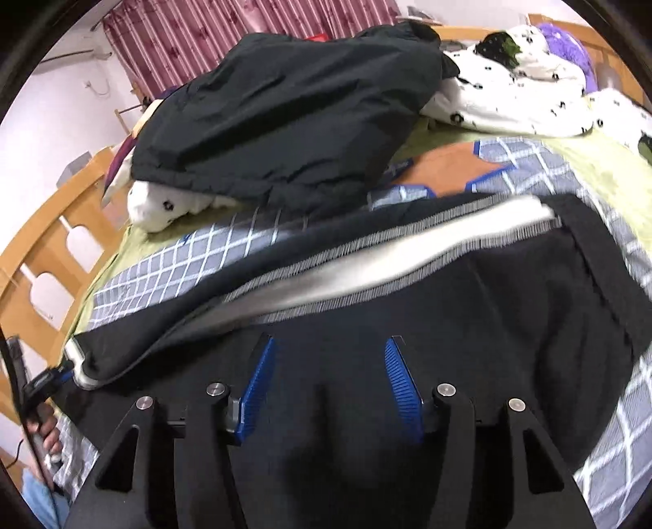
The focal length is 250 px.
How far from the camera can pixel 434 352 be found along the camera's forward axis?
14.6cm

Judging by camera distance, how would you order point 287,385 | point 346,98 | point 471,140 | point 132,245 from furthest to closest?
1. point 132,245
2. point 471,140
3. point 346,98
4. point 287,385

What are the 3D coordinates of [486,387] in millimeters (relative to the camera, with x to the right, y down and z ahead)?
(89, 63, 115)

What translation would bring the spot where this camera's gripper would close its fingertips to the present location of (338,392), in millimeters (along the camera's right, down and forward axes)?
(4, 38, 23)

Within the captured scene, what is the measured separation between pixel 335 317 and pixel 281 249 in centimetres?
6.5

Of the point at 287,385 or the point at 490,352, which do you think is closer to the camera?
the point at 490,352

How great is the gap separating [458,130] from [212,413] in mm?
514

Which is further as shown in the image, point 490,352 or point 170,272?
point 170,272

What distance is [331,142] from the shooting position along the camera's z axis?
24.2cm

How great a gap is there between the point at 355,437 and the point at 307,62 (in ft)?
1.244

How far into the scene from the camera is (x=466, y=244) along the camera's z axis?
16.4cm

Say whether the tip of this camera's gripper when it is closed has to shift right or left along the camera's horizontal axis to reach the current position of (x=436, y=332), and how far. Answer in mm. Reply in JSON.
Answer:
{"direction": "right", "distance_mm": 69}

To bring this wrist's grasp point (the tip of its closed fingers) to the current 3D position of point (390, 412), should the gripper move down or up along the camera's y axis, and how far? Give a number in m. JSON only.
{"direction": "down", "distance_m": 0.044}

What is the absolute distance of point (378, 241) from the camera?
0.606 ft

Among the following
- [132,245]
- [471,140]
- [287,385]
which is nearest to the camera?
[287,385]

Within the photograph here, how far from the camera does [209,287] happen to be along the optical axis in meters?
0.183

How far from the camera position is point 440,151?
0.291m

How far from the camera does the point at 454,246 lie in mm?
168

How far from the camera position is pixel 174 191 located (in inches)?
15.64

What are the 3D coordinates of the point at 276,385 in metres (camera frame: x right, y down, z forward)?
(-0.040, 0.079, 0.169)

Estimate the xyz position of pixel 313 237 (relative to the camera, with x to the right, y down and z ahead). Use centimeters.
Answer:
(-1.3, -3.0, 18.6)

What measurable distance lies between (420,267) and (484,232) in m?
0.057

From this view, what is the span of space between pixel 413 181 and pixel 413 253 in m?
0.155

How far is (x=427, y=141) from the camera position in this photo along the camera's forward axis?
351mm

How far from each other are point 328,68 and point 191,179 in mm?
239

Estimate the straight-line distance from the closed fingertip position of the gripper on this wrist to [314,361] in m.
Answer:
0.051
